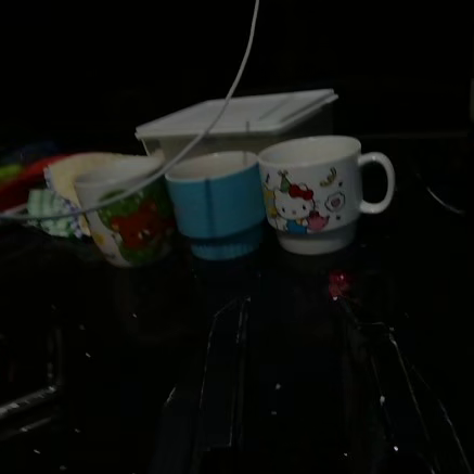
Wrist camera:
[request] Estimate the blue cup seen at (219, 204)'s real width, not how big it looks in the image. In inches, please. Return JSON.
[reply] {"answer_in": 3.1}
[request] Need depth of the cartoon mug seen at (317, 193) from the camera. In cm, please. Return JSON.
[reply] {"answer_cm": 33.6}
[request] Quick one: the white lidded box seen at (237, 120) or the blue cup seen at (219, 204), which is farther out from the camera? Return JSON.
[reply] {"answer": "white lidded box"}
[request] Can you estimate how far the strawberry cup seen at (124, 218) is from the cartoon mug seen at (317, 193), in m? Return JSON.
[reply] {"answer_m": 0.171}
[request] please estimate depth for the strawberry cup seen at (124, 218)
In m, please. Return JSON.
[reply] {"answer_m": 0.383}
